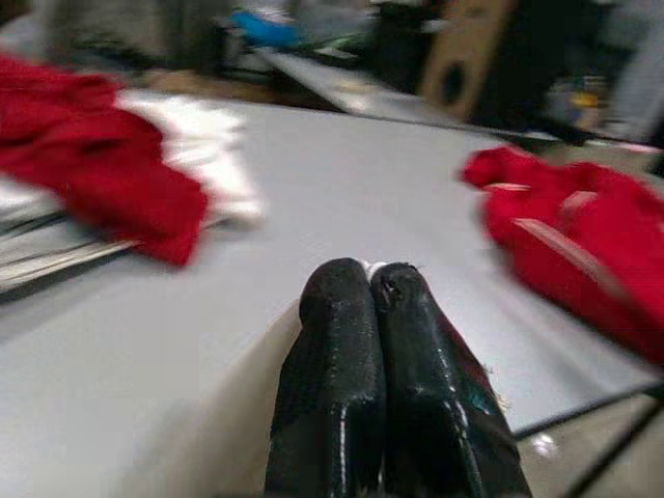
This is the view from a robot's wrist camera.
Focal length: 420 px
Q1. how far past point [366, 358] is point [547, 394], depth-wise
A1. 22.2 centimeters

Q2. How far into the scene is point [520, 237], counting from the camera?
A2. 43.8 centimeters

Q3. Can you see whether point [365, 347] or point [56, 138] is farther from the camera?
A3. point [56, 138]

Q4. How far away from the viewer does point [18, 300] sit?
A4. 25.1 centimeters

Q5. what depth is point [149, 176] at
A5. 30.0 centimeters

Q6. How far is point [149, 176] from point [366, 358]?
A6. 28.3 centimeters

